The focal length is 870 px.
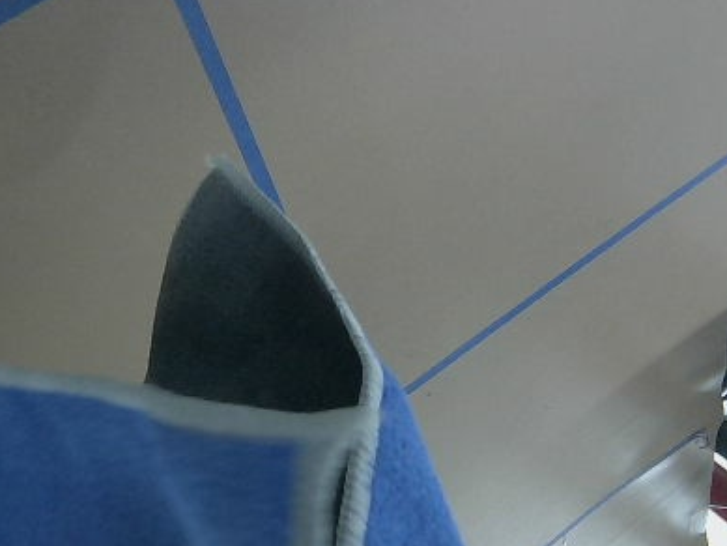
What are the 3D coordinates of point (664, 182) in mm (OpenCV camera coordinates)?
(237, -71, 718)

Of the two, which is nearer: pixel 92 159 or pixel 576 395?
pixel 92 159

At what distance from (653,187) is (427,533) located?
581 millimetres

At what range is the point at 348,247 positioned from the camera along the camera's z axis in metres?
0.543

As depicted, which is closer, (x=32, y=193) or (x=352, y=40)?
(x=32, y=193)

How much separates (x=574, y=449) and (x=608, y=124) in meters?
0.377

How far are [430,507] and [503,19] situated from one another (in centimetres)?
38.8

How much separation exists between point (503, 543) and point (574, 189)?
42.1 centimetres

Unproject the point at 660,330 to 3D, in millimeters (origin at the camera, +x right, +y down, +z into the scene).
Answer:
(280, 54, 853)

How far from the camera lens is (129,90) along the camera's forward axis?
400 millimetres

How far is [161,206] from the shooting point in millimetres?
443

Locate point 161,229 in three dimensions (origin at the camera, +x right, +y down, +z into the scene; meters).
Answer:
(-0.106, -0.023, 0.451)

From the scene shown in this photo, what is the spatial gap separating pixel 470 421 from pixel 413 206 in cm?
25.2

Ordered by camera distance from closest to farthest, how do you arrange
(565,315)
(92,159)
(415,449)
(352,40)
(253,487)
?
(253,487)
(415,449)
(92,159)
(352,40)
(565,315)

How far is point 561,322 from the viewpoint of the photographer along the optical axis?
0.738m

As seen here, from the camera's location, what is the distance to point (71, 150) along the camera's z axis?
1.303 ft

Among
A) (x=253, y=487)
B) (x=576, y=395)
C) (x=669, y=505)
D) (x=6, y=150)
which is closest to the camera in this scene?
(x=253, y=487)

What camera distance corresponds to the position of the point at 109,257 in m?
0.439

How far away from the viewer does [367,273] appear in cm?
56.4

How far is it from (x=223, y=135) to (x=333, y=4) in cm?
8.6

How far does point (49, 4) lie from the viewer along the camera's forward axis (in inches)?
14.08

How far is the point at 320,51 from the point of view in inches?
17.87

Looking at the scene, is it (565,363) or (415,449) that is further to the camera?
(565,363)
